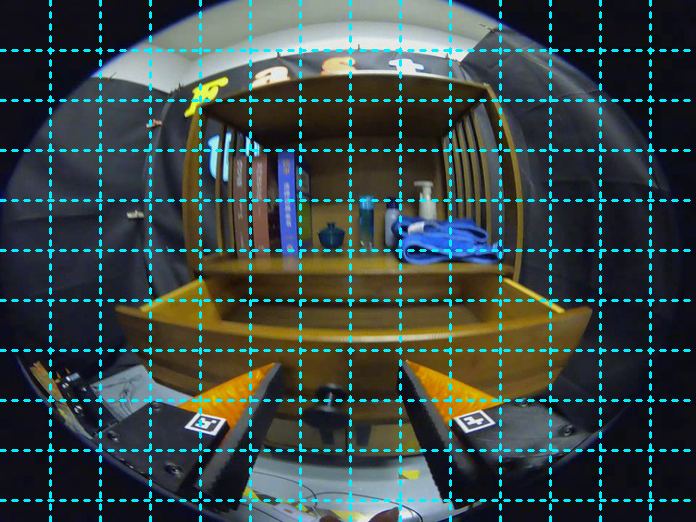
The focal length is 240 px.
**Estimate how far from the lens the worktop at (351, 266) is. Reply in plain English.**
Looks like 14.2 inches.

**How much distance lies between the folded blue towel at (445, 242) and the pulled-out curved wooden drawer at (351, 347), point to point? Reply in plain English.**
That's roughly 10.3 inches.

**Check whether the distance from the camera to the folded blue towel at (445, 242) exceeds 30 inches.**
no

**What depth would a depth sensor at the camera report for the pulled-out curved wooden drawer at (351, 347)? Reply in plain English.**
6.3 inches from the camera.

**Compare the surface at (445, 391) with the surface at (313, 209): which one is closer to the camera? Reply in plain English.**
The surface at (445, 391).

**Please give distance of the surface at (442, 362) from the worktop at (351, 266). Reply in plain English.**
roughly 9.0 inches

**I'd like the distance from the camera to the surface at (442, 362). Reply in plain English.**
About 6.3 inches from the camera.

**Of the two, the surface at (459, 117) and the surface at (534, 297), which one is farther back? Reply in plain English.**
The surface at (459, 117) is further.

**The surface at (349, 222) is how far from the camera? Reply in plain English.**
25.9 inches or so.

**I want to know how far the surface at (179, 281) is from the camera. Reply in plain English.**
41.3 inches.

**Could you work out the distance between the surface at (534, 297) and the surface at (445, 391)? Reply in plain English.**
About 8.9 inches apart.

